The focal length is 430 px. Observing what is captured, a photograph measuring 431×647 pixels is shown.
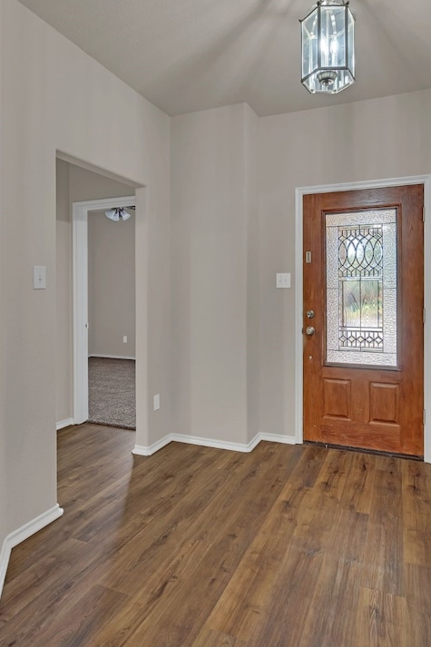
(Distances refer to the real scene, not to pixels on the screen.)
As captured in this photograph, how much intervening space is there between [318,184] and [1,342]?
251 centimetres

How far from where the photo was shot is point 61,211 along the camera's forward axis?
4057 millimetres

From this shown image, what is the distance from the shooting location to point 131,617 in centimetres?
180

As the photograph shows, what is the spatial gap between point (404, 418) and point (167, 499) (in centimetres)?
181

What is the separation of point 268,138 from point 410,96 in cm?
113

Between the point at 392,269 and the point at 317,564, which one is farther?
the point at 392,269

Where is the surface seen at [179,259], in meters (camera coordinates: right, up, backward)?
(-0.30, 0.54, -3.61)

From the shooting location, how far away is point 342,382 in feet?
11.1

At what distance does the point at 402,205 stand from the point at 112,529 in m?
2.86

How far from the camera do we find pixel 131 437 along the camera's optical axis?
152 inches

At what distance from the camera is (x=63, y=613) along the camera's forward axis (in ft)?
6.01

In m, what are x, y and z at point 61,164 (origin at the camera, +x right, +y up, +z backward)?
(-1.45, 1.50, -4.03)

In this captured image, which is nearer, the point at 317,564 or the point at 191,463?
the point at 317,564

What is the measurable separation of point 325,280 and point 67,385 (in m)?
2.56

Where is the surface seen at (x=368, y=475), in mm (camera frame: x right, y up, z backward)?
(1055, -1030, -2972)

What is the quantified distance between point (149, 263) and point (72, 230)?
1.20m

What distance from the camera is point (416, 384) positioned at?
3.15 meters

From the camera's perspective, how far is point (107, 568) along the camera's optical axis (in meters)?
2.10

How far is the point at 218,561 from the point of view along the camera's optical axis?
2.13 meters

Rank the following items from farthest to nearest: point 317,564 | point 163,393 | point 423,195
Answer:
point 163,393, point 423,195, point 317,564

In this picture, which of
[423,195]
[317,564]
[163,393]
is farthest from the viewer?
[163,393]

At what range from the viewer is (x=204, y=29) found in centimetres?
231
